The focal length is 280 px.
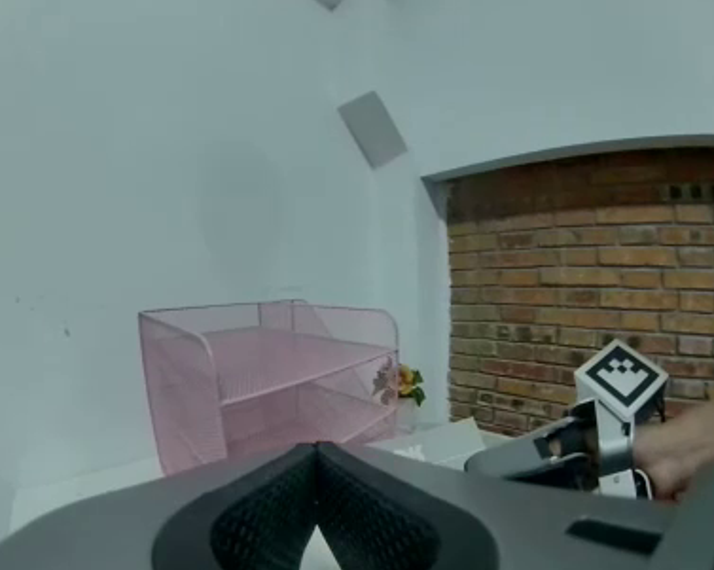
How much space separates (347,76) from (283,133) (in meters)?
0.35

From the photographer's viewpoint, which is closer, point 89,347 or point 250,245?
point 89,347

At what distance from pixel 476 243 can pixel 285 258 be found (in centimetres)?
64.2

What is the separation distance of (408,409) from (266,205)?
55.2 cm

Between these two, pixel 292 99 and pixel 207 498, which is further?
pixel 292 99

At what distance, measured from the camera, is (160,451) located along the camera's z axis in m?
0.35

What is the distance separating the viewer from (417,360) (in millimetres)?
850

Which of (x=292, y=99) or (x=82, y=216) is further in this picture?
(x=292, y=99)

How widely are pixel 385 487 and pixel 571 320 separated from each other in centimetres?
92.7

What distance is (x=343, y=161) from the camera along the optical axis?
0.84m

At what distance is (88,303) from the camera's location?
33.7 cm

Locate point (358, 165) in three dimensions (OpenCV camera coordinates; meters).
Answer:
(0.012, -0.383, 0.894)

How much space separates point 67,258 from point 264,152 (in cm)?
46.8

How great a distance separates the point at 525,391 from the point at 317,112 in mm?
1045

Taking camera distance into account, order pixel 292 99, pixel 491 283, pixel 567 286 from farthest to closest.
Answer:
pixel 491 283, pixel 567 286, pixel 292 99

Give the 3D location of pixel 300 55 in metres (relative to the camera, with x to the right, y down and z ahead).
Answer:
(-0.144, -0.681, 0.720)

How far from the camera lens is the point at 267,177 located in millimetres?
627

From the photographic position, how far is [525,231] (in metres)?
0.84

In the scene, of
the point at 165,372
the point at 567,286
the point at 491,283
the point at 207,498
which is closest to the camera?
the point at 207,498

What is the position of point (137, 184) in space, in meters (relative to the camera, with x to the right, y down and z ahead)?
(-0.378, -0.188, 0.406)

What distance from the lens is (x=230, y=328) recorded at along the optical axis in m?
0.49

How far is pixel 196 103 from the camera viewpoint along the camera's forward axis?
0.49 m

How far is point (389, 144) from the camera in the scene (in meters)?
0.87
